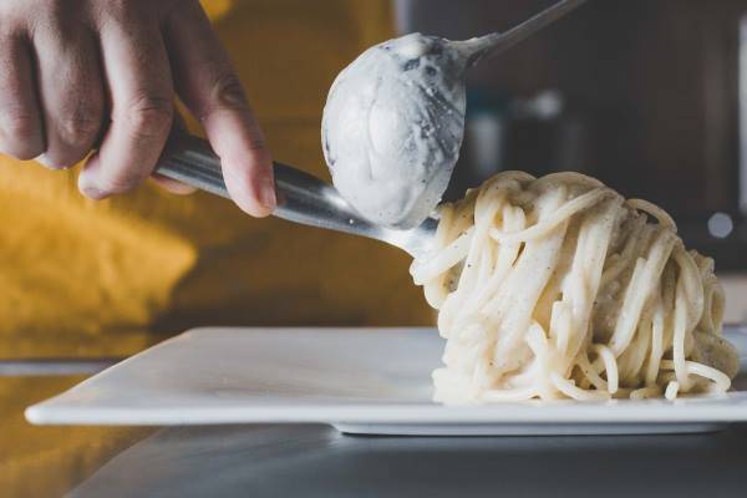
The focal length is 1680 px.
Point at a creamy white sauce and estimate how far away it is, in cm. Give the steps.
Position in the image: (397, 128)
Edges: (375, 220), (417, 34)
Apparent span = sqrt((417 - 375)^2 + (220 - 34)^2) = 191 px
Actual span ≈ 7.0 cm
Depth = focal length * actual span / apparent span = 1680 * 7.0 / 191 = 61.6 cm
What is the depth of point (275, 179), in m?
0.677
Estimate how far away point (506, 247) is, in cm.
66.4
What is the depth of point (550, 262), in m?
0.657
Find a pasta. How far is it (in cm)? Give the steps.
Position in the image: (570, 296)
Edges: (413, 262), (732, 346)
Apparent span = sqrt((732 - 413)^2 + (346 - 262)^2) = 330 px
Actual span ≈ 13.0 cm
Depth = focal length * actual span / apparent span = 1680 * 13.0 / 330 = 66.2 cm
